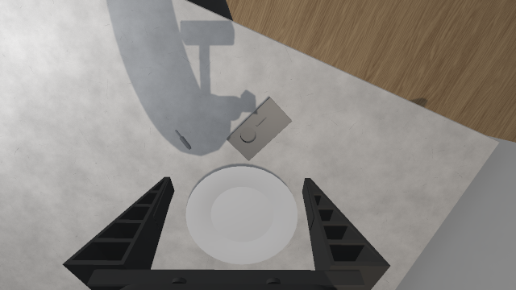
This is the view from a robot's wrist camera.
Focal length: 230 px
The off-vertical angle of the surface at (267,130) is 90°.
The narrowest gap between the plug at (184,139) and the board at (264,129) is 3 in.
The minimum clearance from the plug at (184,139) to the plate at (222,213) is 3 in.
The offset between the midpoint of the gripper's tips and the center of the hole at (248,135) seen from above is 2 in.
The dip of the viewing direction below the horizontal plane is 74°.
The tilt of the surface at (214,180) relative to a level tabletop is 11°.
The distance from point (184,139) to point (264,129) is 6 in.
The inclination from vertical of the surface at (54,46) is 90°.
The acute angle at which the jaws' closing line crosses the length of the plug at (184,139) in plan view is 56°.
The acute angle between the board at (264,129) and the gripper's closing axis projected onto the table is 45°.
